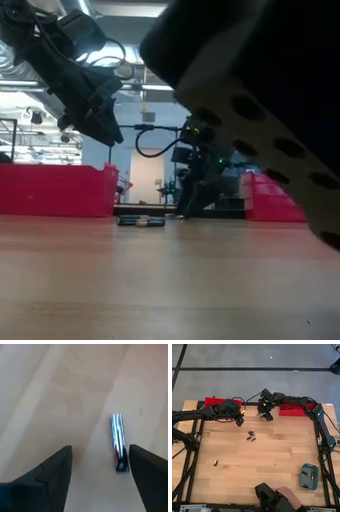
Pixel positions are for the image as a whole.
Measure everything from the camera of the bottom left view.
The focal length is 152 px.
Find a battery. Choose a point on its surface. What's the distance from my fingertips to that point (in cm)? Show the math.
Where the fingertips would meet: pixel (98, 453), depth ≈ 10.9 cm
Battery: pixel (118, 441), depth ≈ 11.9 cm
Ahead = object depth - fingertip depth = 11.9 - 10.9 = 1.0 cm
Right of the fingertips ≈ 1.6 cm
Down from the fingertips ≈ -0.8 cm
Straight-line distance = √(ahead² + right² + down²) = √(1.0² + 1.6² + (-0.8)²) = 2.0 cm
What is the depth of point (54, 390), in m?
0.121
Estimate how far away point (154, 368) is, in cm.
13.7
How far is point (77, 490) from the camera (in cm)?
11.2
